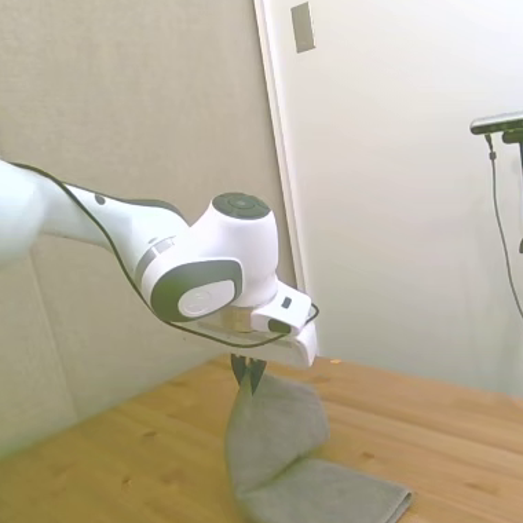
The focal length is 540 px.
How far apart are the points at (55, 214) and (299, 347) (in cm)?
34.4
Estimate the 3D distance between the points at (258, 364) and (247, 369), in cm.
3.1
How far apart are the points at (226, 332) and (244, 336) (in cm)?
2.7
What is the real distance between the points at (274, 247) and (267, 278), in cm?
4.5
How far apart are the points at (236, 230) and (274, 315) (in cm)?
14.1
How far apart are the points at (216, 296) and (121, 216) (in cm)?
15.3
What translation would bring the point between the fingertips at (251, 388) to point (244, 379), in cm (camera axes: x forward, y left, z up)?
-2.9, 0.6, 2.1
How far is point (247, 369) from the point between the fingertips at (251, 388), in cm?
5.4
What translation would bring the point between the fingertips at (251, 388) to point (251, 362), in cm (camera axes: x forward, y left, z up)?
-5.8, -0.9, 5.1
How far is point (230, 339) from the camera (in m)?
0.774
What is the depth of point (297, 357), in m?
0.762
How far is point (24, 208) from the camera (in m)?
0.462
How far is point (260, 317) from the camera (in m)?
0.703
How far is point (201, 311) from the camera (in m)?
0.629
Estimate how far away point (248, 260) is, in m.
0.645
